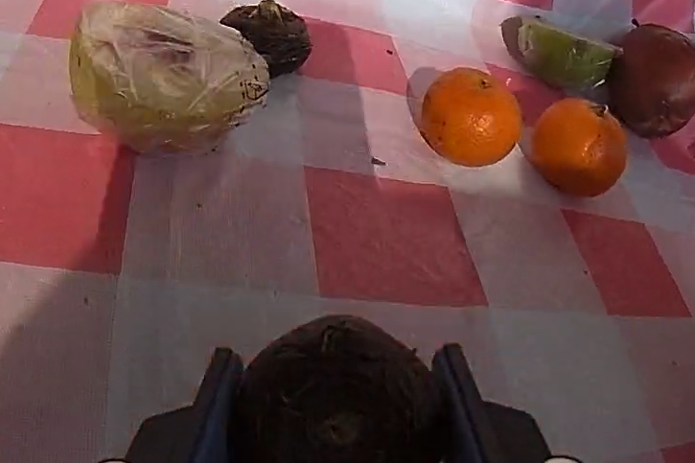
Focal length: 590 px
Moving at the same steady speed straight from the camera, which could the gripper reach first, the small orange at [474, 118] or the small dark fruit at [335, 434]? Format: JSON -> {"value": "the small dark fruit"}
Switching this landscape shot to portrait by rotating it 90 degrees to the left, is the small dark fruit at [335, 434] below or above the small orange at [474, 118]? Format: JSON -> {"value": "below"}
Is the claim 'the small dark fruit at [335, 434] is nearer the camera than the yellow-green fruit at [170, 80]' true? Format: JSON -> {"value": "yes"}
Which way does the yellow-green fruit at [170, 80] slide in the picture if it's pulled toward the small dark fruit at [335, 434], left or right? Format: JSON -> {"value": "right"}
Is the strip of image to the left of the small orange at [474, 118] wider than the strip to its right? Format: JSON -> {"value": "yes"}
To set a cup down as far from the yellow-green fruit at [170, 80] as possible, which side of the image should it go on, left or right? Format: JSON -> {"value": "right"}
